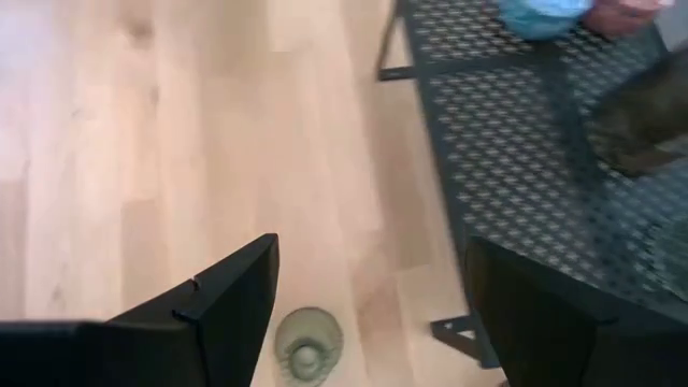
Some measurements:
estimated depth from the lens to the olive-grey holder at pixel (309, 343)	331mm
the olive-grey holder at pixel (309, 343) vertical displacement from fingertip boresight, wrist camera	194mm down
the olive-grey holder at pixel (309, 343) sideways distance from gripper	43mm left
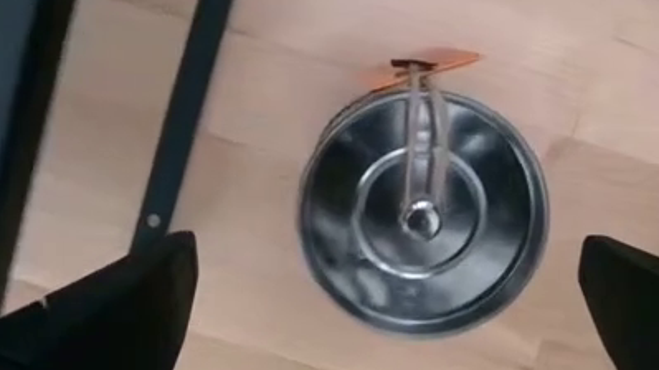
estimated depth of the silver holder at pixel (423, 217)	162mm
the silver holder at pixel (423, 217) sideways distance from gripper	13mm right
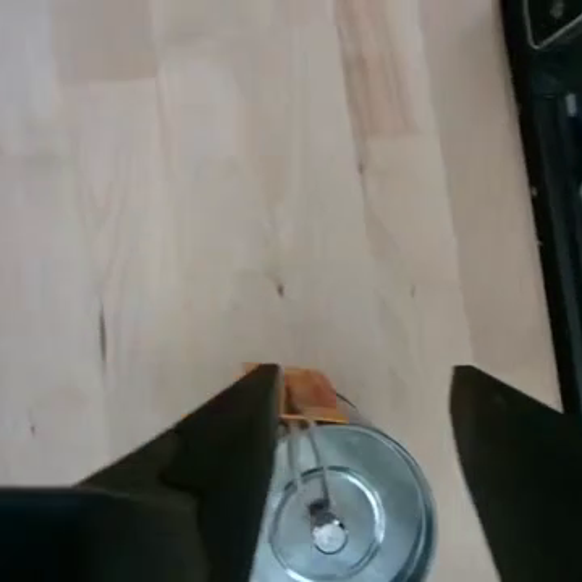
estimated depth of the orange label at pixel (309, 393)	205mm
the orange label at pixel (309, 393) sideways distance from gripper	13mm left
